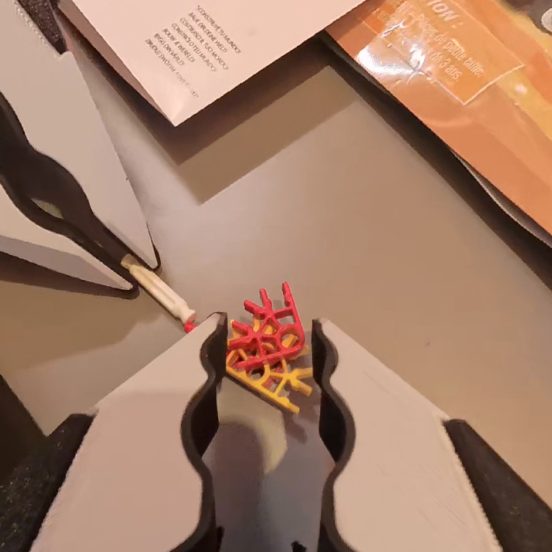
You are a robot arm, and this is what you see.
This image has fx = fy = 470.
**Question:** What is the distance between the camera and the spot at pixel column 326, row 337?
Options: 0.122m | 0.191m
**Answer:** 0.122m

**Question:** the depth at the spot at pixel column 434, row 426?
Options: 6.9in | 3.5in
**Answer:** 3.5in

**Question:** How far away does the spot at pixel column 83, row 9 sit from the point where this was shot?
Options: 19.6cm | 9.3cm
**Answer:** 19.6cm

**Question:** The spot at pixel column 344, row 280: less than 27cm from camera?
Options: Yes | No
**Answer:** Yes

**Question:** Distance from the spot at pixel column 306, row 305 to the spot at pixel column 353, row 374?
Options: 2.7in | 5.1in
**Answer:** 2.7in

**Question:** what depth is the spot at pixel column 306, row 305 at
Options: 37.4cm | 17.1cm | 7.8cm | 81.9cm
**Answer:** 17.1cm

